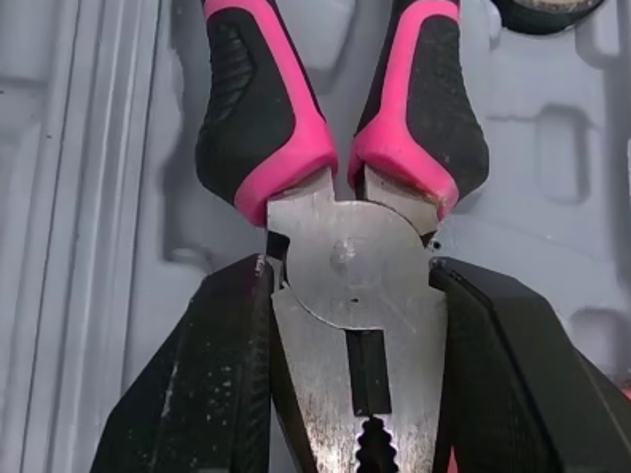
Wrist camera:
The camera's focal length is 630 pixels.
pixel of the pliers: (346, 249)
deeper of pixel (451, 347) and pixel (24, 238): Pixel (24, 238)
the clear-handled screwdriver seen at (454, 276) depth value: No clear-handled screwdriver in this image
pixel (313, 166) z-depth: 9.4cm
